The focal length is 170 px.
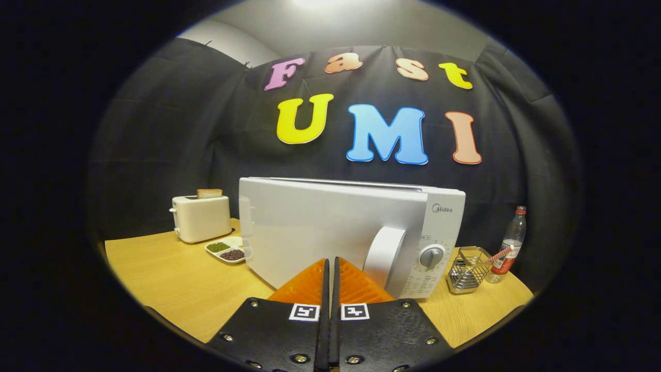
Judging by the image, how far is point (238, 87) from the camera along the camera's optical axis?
33.36 inches

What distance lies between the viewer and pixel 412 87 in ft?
1.991

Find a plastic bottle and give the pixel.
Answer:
[508, 240]

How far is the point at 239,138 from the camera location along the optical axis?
813mm

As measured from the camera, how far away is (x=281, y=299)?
7.5 cm

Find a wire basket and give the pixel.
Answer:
(467, 271)

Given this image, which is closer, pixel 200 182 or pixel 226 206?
pixel 226 206

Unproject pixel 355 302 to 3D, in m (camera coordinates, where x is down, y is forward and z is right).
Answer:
(0.072, 0.077, 0.011)

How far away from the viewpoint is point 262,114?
2.587ft

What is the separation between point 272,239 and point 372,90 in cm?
81.2

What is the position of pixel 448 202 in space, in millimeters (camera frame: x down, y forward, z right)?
(14, 184, 144)

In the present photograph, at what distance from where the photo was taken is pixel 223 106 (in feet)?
2.620

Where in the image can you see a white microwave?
(320, 227)

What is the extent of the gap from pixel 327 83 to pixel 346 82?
0.105 m

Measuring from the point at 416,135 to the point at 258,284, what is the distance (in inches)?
30.08

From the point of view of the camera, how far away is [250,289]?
9.57 inches

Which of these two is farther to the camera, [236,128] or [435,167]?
[236,128]

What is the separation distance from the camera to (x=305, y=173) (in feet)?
2.353

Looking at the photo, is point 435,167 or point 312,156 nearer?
point 435,167

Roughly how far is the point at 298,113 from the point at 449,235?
828 mm

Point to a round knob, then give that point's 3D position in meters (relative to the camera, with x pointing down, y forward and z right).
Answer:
(431, 256), at (0.099, 0.189, 0.130)

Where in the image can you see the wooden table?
(170,278)

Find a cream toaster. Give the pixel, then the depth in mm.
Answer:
(201, 217), 411 mm
